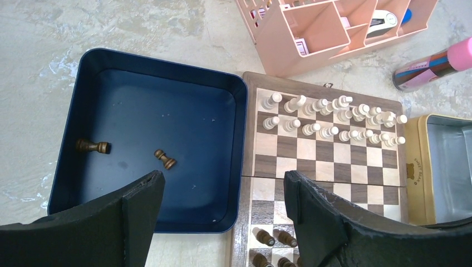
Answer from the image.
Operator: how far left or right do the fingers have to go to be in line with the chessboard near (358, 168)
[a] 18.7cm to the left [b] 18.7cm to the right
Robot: [b]
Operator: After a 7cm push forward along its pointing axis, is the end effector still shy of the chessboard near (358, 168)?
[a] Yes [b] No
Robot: [a]
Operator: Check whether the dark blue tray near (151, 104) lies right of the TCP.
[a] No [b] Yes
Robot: [a]
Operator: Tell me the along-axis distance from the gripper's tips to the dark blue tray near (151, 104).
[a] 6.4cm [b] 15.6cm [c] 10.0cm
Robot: [b]
